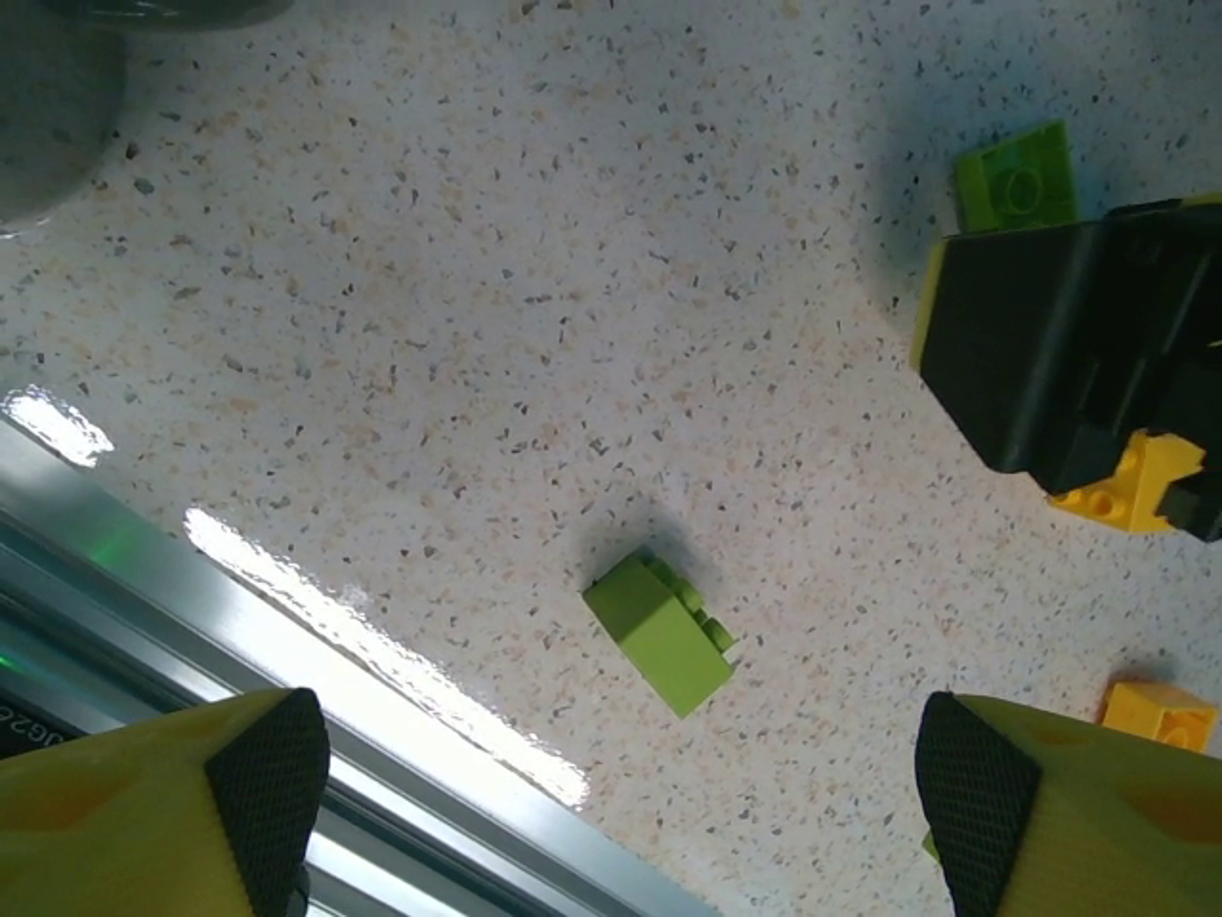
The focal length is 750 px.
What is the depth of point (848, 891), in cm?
27.5
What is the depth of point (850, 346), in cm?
22.3
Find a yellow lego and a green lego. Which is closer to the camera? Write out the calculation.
Yellow lego: at (1165, 715), depth ≈ 28.0 cm
Green lego: at (646, 606), depth ≈ 19.0 cm
Compare the depths: 19.0 < 28.0
Answer: green lego
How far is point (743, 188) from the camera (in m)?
0.202
